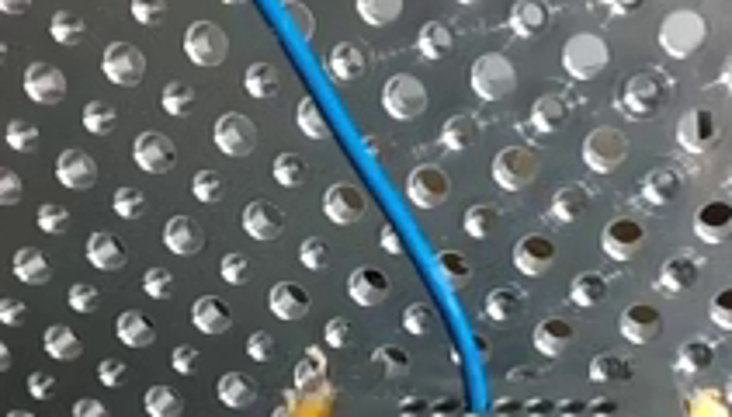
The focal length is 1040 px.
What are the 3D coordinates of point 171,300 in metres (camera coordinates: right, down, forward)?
(-0.046, 0.022, 0.257)

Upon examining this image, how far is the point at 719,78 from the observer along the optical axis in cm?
21.0

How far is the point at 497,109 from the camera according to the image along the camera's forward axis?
22.4cm

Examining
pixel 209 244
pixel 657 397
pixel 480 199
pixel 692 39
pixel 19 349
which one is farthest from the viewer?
pixel 19 349

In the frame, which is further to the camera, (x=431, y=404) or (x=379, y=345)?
(x=379, y=345)

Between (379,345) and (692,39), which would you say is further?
(379,345)

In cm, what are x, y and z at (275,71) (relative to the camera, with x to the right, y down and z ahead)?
(-1.9, -3.0, 23.6)

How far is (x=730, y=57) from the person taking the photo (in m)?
0.208

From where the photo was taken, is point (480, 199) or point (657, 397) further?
point (480, 199)

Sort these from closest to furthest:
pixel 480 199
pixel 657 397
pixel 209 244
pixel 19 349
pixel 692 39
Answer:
pixel 657 397, pixel 692 39, pixel 480 199, pixel 209 244, pixel 19 349

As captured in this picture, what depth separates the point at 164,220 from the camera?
25.1 centimetres

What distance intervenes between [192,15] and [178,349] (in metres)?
0.080

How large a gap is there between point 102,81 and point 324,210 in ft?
0.186

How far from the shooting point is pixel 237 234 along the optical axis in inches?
9.74

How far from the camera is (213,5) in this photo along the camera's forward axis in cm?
23.4

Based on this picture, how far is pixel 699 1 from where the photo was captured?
0.679 ft

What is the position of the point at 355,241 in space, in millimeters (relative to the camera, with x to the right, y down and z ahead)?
(-2, 8, 240)

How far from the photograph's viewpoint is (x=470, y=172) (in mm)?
229

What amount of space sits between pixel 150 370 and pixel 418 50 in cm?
10.5

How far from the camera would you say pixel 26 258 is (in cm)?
26.6

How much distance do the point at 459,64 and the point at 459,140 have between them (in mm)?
17

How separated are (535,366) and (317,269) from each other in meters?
0.056

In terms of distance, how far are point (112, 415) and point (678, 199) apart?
0.493 ft
